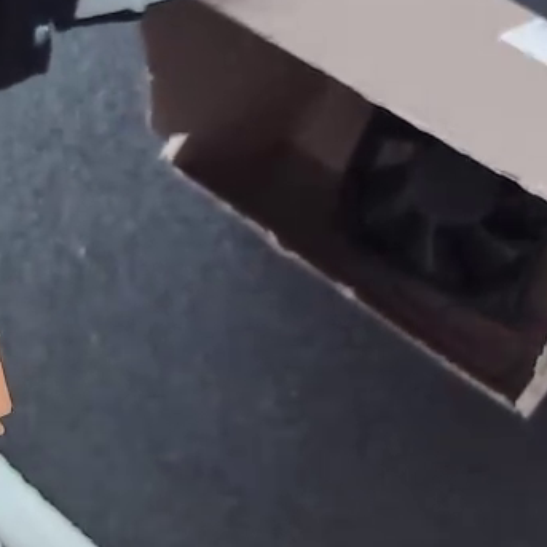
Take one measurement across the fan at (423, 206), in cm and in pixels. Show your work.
Actual size ≈ 9.1 cm
Edge pixels: (349, 164), (530, 266)
Size in the image = √((530 - 349)² + (266 - 164)²) = 208 px
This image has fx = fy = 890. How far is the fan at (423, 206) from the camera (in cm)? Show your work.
Distance = focal length × actual size / size in the image = 890 × 9.1 / 208 = 38.9 cm
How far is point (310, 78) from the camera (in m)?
0.40
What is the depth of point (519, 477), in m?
0.37
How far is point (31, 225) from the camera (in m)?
0.46
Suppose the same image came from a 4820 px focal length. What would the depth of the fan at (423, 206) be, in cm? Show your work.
Distance = focal length × actual size / size in the image = 4820 × 9.1 / 208 = 210.9 cm
